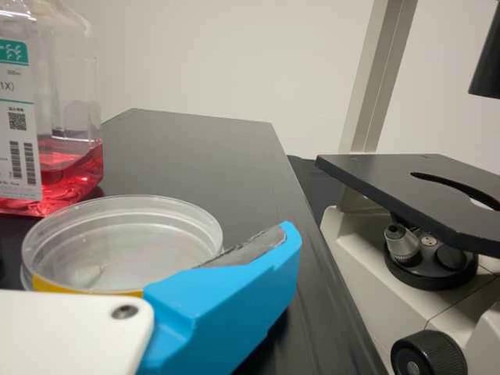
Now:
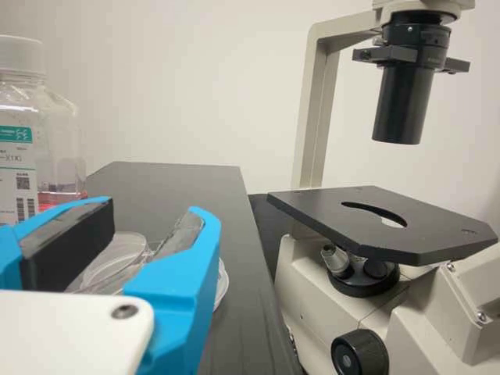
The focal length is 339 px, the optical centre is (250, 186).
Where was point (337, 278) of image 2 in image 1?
[398, 264]
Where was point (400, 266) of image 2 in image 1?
[480, 256]
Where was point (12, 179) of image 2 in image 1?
[4, 115]
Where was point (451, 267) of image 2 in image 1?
out of view
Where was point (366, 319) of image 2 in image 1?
[437, 319]
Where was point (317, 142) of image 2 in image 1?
[379, 97]
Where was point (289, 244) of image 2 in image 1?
[335, 217]
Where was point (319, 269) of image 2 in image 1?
[371, 249]
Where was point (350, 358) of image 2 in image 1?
[418, 367]
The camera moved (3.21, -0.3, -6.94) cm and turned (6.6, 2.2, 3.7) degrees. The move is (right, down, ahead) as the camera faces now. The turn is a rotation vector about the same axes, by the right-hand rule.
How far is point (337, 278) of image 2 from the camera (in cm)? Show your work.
In image 1: (398, 264)
Lens distortion: small
Without the rotation = (398, 264) rotated by (-6.6, -2.2, -3.7) degrees = (393, 295)
Parallax in x = 393 - 337 = 56 px
Pixels from centre = 393 - 250 = 143 px
Depth = (focal length * move right - pixels from centre * move ahead) / parallax = (339 * 3.21 - 143 * (-6.94)) / 56 = (1088.19 - (-992.42)) / 56 = 2080.61 / 56 = 37.2 cm
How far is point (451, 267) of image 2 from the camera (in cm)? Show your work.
In image 1: out of view, so can't triangulate
Estimated depth: about 28.4 cm
